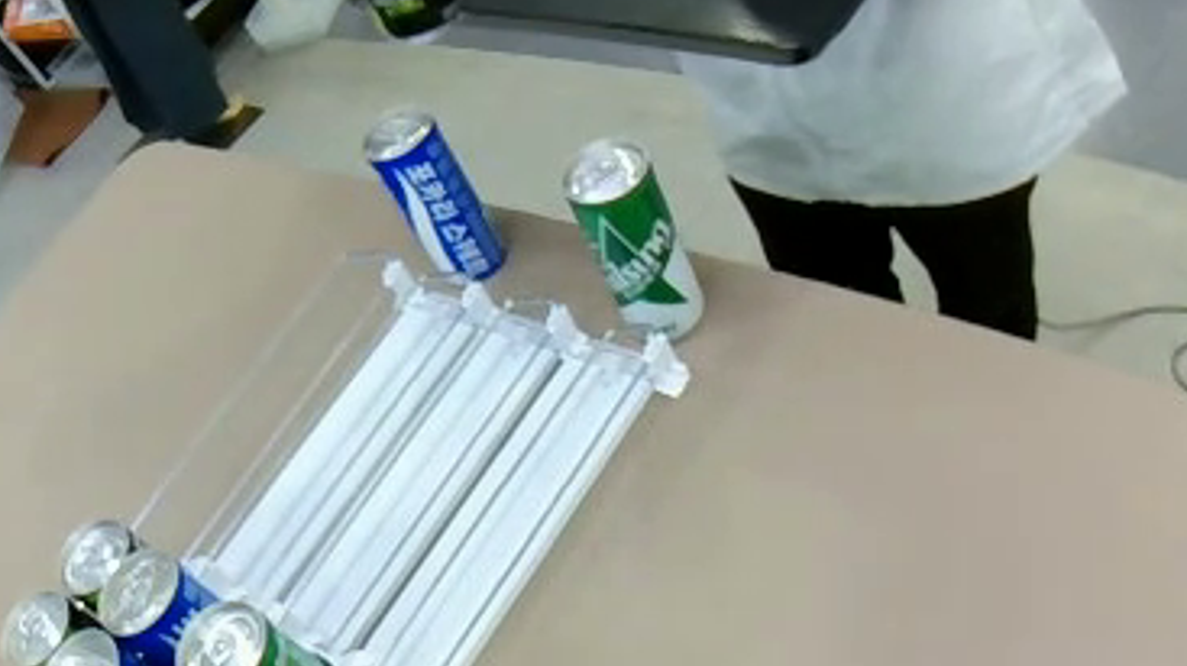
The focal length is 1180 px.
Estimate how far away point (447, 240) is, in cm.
79.5
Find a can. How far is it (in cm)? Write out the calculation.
Location: (612, 185)
Edge pixels: (599, 258), (672, 224)
Span in the image = sqrt((672 - 599)^2 + (258 - 224)^2) = 81 px
True span ≈ 4.7 cm
Depth = focal length * true span / span in the image = 1180 * 4.7 / 81 = 68.5 cm
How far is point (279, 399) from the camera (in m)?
0.849
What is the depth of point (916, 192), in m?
0.892
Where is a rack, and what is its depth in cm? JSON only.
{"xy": [454, 418], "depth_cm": 75.7}
